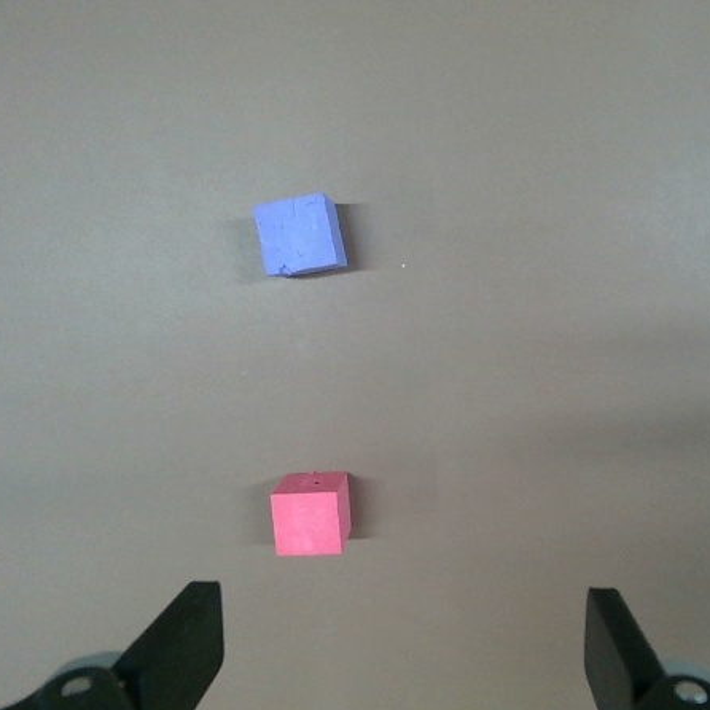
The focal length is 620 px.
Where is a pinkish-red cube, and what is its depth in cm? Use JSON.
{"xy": [309, 502], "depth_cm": 54.9}
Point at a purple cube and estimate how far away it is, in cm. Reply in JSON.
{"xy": [300, 230], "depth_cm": 51.2}
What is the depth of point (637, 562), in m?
0.619
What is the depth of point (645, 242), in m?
0.568
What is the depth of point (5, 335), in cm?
58.1
